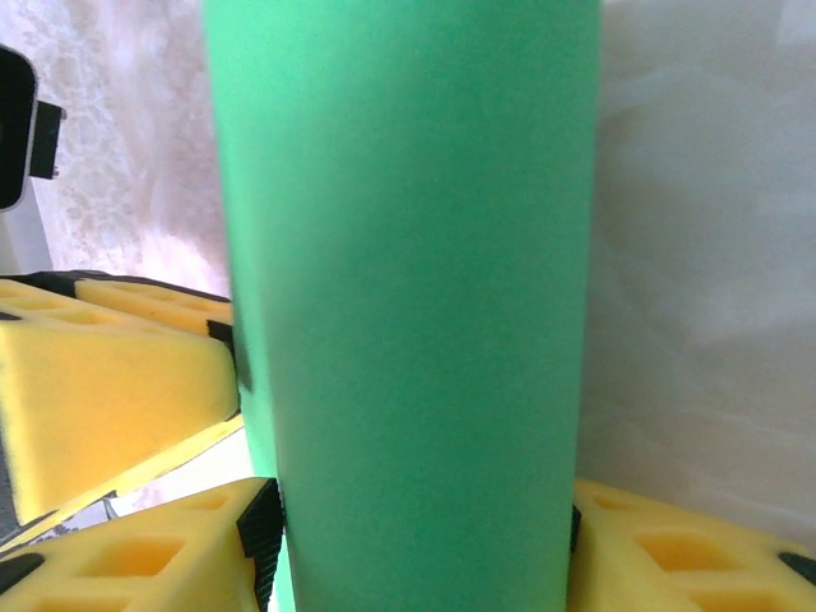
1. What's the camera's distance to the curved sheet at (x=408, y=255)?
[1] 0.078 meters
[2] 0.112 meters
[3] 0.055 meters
3
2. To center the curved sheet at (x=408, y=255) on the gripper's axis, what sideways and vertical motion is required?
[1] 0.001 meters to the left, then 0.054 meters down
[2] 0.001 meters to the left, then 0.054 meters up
2
